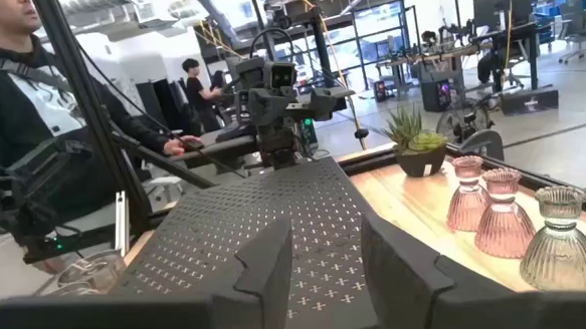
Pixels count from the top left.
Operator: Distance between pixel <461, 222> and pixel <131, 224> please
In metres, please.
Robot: ~0.689 metres.
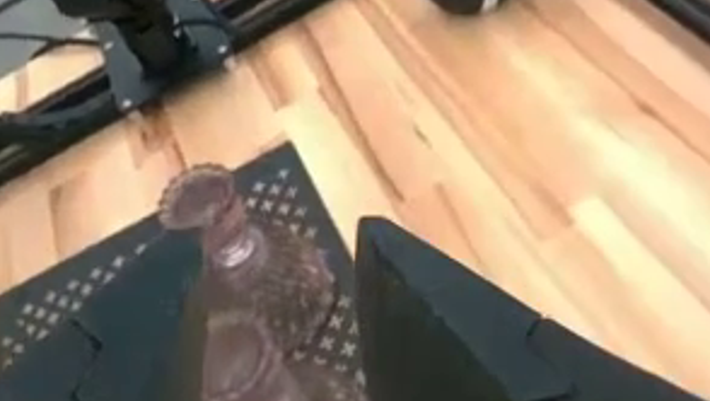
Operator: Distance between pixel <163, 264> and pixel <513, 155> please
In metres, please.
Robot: ~0.528 metres.
